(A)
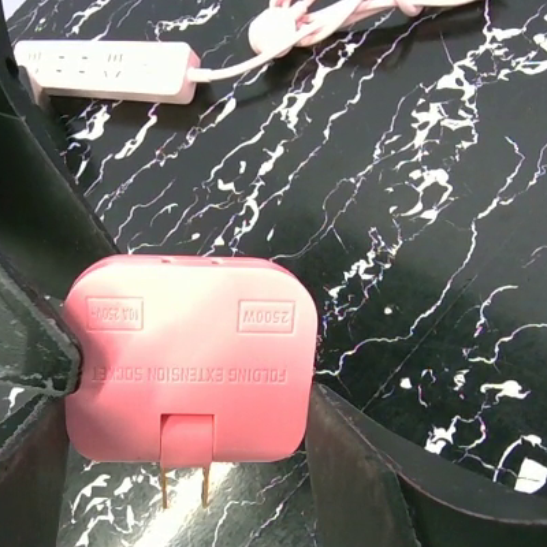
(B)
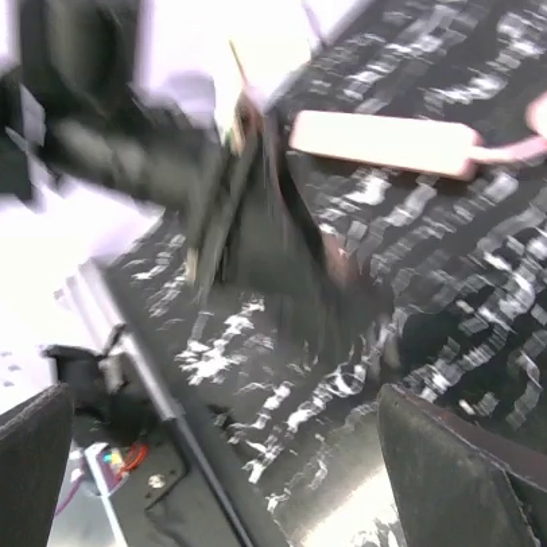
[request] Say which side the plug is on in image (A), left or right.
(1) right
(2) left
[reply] (2) left
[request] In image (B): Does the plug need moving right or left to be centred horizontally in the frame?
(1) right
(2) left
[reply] (2) left
